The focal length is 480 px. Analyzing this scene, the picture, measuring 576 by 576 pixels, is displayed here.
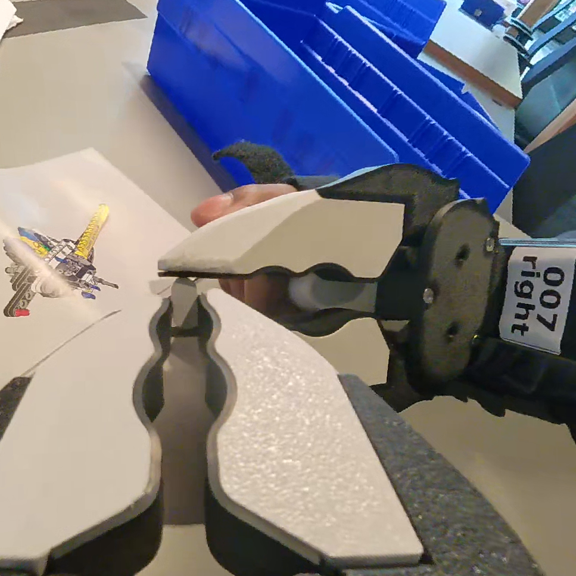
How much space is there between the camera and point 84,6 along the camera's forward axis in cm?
49.1

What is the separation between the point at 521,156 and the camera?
0.472 meters

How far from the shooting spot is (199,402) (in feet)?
0.782

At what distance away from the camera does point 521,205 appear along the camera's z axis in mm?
1318

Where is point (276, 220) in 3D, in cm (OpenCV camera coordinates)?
(-0.6, -1.9, 15.0)

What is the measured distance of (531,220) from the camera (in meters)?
1.259

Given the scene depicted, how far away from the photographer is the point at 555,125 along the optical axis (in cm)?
173.8

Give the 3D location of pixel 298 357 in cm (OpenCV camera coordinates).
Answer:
(0.0, 1.5, 10.2)

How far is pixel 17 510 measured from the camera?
0.194 ft

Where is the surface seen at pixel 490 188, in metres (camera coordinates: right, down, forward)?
(0.165, -0.081, 0.481)

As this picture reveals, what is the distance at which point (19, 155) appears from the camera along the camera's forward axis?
290 mm

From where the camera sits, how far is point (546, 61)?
2.648m
